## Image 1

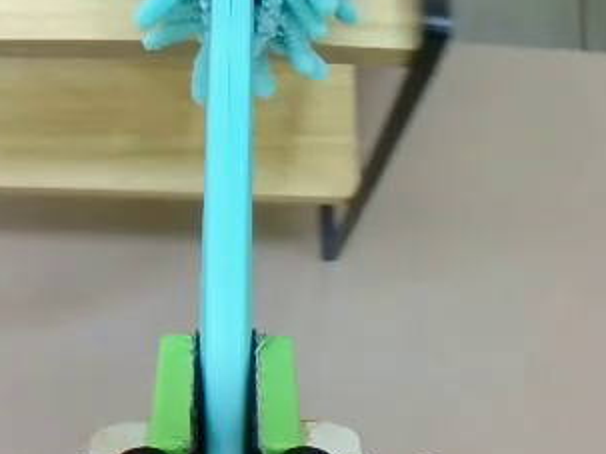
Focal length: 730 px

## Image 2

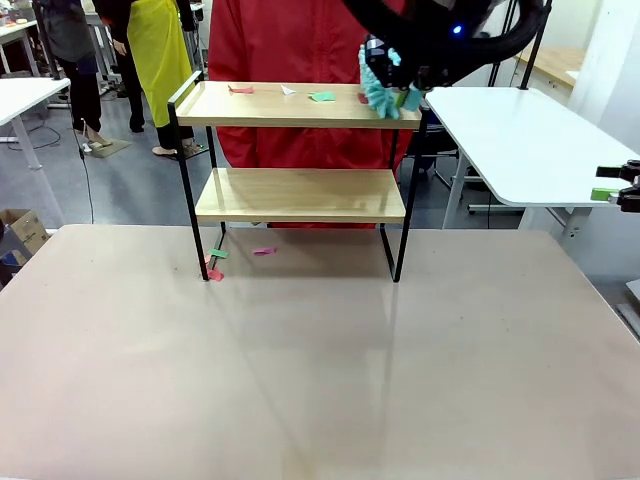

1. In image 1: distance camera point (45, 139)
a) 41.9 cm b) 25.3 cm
a) 41.9 cm
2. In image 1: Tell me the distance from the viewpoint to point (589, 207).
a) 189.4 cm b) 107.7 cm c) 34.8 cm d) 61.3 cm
d) 61.3 cm
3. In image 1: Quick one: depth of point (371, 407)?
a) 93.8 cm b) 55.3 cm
b) 55.3 cm
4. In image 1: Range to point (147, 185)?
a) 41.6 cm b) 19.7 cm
a) 41.6 cm
